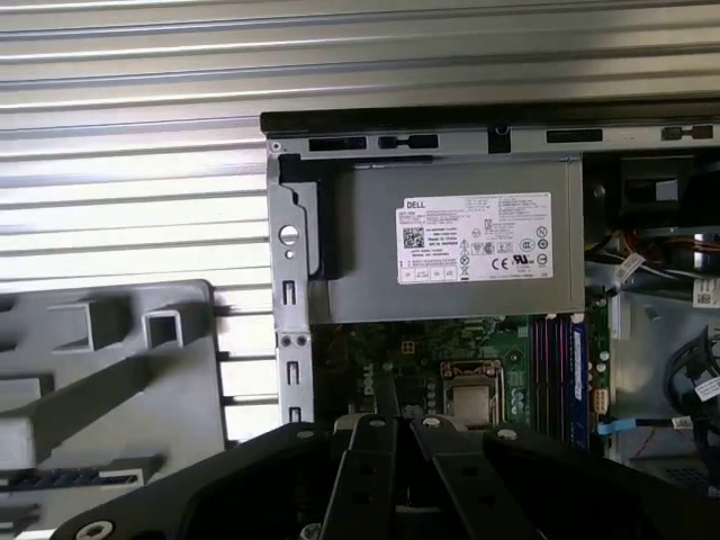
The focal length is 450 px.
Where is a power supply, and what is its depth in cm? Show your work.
Location: (450, 253)
Edges: (337, 243), (582, 234)
Apparent span = √((582 − 337)² + (243 − 234)²) = 245 px
Actual span ≈ 12.3 cm
Depth = focal length × actual span / apparent span = 450 × 12.3 / 245 = 22.6 cm
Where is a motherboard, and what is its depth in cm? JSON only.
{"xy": [473, 350], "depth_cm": 36.9}
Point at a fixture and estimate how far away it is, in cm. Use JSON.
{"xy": [114, 372], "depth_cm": 33.9}
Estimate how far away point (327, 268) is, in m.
0.213
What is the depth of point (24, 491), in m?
0.361
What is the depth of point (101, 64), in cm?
36.6
